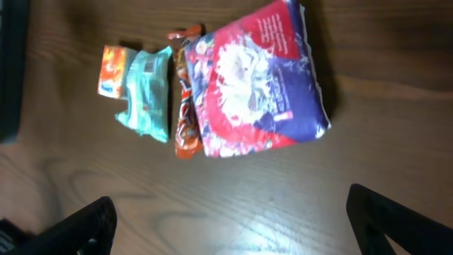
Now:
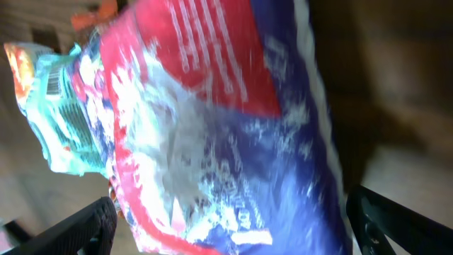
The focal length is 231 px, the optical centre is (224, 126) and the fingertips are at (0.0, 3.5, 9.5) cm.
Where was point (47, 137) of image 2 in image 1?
[133, 99]
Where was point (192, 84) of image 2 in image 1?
[265, 47]
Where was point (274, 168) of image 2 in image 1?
[296, 79]
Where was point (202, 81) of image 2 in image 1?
[269, 46]
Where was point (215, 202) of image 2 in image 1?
[268, 98]
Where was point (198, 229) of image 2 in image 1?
[257, 115]
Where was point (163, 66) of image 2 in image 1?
[253, 41]
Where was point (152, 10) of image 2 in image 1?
[249, 21]
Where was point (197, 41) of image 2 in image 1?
[269, 32]
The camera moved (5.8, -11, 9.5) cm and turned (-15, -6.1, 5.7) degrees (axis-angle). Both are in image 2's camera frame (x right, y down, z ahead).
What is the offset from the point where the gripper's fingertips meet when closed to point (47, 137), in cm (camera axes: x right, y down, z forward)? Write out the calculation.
Same point in image 1: (133, 99)
Lens distortion: small
Corrected for the turn = (133, 99) rotated by (15, 6.1, -5.7) degrees = (151, 45)
Disparity in x = 151 - 47 = 104 px
Pixels from centre = 151 - 224 = -73 px
Depth = (focal length × move right - pixels from centre × move ahead) / disparity = (231 × 5.8 - (-73) × 9.5) / 104 = (1339.8 - (-693.5)) / 104 = 2033.3 / 104 = 19.6 cm
Right of the camera ≈ -15.3 cm
Down from the camera ≈ 1.0 cm
Offset = (right, down, depth) - fingertips = (-15.3, 1.0, 19.6) - (0.0, 3.5, 9.5) = (-15.3, -2.5, 10.1) cm
If I closed now, would that point be between the fingertips? no
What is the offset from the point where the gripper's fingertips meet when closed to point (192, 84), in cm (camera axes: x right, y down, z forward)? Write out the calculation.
Same point in image 1: (265, 47)
Lens distortion: small
Corrected for the turn = (265, 47) rotated by (15, 6.1, -5.7) degrees = (286, -38)
Disparity in y = -38 - 84 = -122 px
Pixels from centre = -38 - 126 = -164 px
Depth = (focal length × move down - pixels from centre × move ahead) / disparity = (231 × (-11) - (-164) × 9.5) / (-122) = (-2541 - (-1558)) / (-122) = -983 / (-122) = 8.1 cm
Right of the camera = (x - centre x) × depth / focal length = (192 - 224) × 8.1 / 231 = -1.1 cm
Down from the camera = (y - centre y) × depth / focal length = (84 - 126) × 8.1 / 231 = -1.5 cm
Offset = (right, down, depth) - fingertips = (-1.1, -1.5, 8.1) - (0.0, 3.5, 9.5) = (-1.1, -5.0, -1.4) cm
If I closed now, would that point be between the fingertips? no
